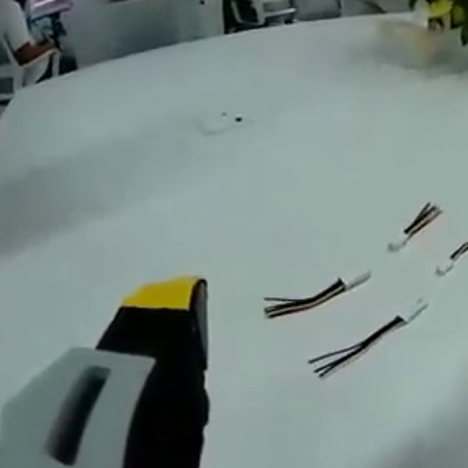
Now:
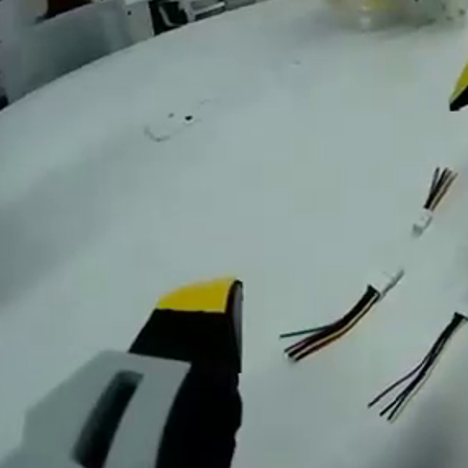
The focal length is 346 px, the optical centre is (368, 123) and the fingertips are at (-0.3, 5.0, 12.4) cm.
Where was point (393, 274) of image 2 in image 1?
[361, 274]
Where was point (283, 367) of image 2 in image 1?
[259, 320]
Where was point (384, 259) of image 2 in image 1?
[357, 261]
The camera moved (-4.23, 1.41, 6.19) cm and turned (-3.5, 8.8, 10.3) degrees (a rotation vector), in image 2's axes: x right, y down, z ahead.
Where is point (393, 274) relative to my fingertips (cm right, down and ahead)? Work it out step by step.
In image 1: (361, 274)
Lens distortion: significant, but it mostly cancels in the depth
Without the rotation = (361, 274) rotated by (3.5, -8.8, -10.3) degrees = (333, 254)
Shift in x = 333 - 393 = -60 px
Pixels from centre = 333 - 368 = -35 px
Depth = (focal length * move right - pixels from centre * move ahead) / shift = (346 * (-4.23) - (-35) * 6.19) / (-60) = (-1463.58 - (-216.65)) / (-60) = -1246.93 / (-60) = 20.8 cm
Right of the camera ~ 1.6 cm
Down from the camera ~ 9.7 cm
Offset = (right, down, depth) - fingertips = (1.6, 9.7, 20.8) - (-0.3, 5.0, 12.4) = (1.9, 4.7, 8.4) cm
Between the fingers? no
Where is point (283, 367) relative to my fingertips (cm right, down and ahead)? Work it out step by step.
In image 1: (259, 320)
Lens distortion: significant, but it mostly cancels in the depth
Without the rotation = (259, 320) rotated by (3.5, -8.8, -10.3) degrees = (239, 324)
Shift in x = 239 - 283 = -44 px
Pixels from centre = 239 - 368 = -129 px
Depth = (focal length * move right - pixels from centre * move ahead) / shift = (346 * (-4.23) - (-129) * 6.19) / (-44) = (-1463.58 - (-798.51)) / (-44) = -665.07 / (-44) = 15.1 cm
Right of the camera ~ -4.6 cm
Down from the camera ~ 13.4 cm
Offset = (right, down, depth) - fingertips = (-4.6, 13.4, 15.1) - (-0.3, 5.0, 12.4) = (-4.3, 8.4, 2.7) cm
Between the fingers? no
